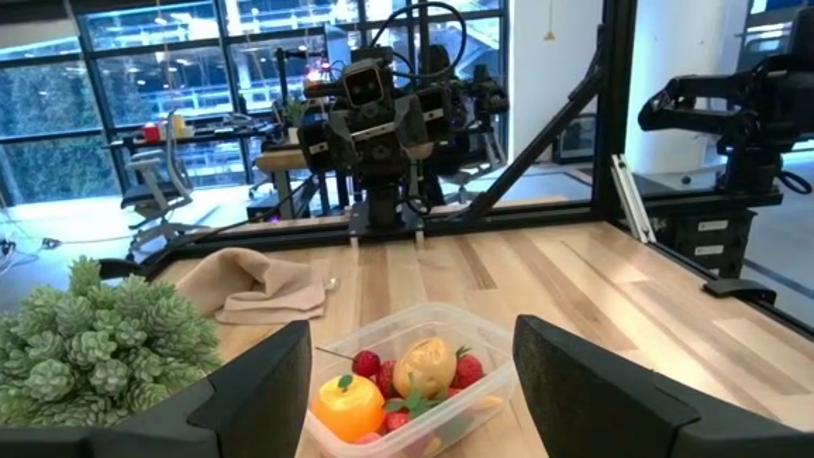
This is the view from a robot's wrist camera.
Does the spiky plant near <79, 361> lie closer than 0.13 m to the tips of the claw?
no
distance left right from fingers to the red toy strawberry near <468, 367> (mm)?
69 mm right
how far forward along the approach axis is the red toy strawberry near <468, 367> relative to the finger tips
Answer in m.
0.217 m
